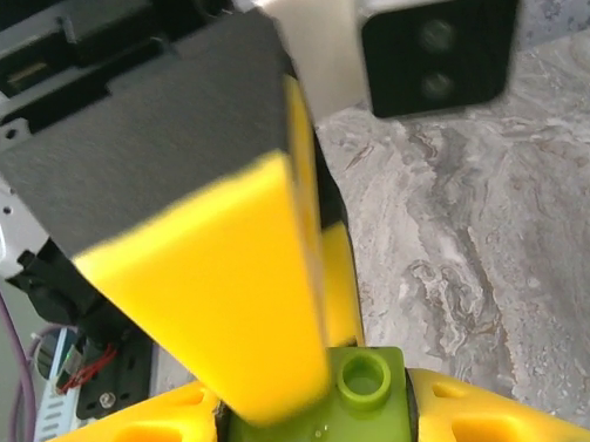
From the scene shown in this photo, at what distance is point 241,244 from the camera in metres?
0.067

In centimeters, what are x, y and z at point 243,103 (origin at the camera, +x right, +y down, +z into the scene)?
(-0.8, -1.9, 7.5)

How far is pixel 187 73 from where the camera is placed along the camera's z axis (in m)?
0.082

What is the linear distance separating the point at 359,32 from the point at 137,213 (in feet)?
0.262

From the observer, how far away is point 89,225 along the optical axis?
6.9cm

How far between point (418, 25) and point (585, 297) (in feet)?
1.179

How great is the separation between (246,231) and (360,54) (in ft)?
0.262

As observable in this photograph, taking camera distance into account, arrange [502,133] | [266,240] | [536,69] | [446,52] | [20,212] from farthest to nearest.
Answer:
1. [536,69]
2. [502,133]
3. [20,212]
4. [446,52]
5. [266,240]

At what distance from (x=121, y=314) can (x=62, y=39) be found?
0.406m

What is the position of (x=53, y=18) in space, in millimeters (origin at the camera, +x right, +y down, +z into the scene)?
(-54, -45, 103)

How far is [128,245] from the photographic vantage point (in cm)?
6.6

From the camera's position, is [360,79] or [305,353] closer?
[305,353]

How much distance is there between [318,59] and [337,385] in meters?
0.095

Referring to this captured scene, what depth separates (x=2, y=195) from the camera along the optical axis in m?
0.373

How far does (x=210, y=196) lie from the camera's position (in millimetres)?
67

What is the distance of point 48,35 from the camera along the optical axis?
0.101m

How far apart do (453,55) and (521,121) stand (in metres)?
0.484

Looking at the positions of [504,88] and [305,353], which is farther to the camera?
[504,88]

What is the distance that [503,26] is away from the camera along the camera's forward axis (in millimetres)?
116

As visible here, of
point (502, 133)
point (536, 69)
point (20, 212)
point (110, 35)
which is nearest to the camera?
point (110, 35)

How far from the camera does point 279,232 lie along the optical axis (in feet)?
0.221

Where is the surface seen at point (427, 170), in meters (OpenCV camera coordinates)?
(0.156, -0.059, 0.532)

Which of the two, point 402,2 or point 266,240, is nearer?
point 266,240
